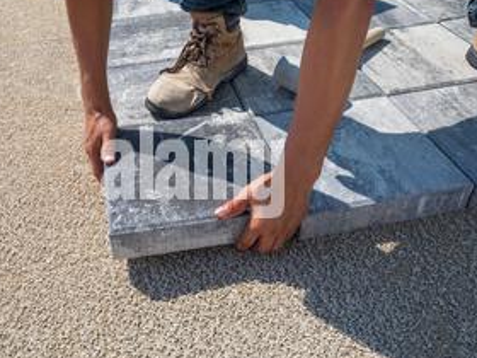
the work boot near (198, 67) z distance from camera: 1.4 m
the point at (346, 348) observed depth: 1.0 m
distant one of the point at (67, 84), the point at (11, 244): The point at (67, 84)
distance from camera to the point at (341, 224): 1.2 m
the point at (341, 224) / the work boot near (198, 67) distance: 0.5 m
